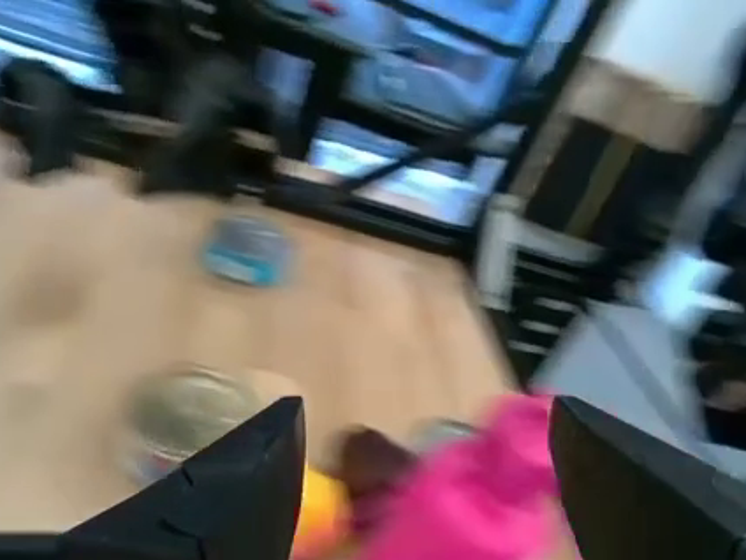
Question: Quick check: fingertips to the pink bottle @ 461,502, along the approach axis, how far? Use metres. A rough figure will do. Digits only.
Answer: 0.12

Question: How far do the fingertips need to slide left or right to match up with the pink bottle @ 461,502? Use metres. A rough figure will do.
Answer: 0.03 right

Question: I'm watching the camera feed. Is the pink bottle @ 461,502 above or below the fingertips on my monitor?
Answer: below

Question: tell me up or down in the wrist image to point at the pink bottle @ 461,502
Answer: down

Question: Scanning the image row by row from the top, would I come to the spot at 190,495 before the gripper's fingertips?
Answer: no

